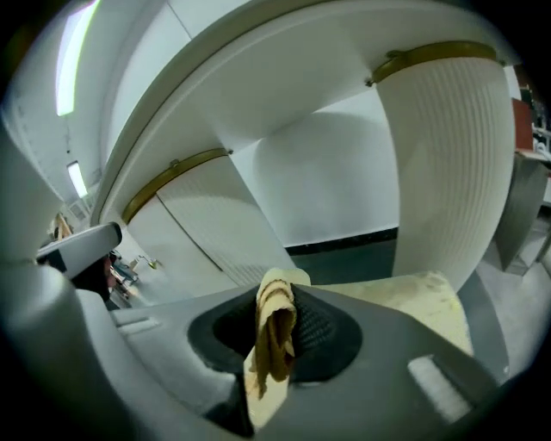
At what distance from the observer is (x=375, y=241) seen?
2.109ft

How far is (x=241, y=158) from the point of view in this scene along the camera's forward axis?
0.605 metres

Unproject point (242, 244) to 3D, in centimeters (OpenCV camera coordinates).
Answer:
(-8.4, 6.0, 32.7)

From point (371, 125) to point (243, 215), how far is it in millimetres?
580

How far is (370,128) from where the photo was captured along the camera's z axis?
0.374 metres

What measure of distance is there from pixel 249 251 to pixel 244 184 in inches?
7.79

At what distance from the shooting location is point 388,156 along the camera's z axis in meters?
0.403

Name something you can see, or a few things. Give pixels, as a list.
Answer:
- folded yellow cloth (274,340)

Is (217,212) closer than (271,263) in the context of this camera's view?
Yes

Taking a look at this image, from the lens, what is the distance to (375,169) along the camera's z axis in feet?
1.485

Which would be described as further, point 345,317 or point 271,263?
point 271,263

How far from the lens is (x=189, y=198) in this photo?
23.3 cm

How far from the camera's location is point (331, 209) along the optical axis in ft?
2.066

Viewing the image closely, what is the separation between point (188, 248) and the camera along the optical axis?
24.6 centimetres

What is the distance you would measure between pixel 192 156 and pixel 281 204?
20.36 inches

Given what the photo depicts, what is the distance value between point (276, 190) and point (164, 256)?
1.806 feet

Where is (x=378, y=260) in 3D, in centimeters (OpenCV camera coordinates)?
(55.7, 21.3, 57.5)

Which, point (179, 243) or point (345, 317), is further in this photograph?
point (179, 243)
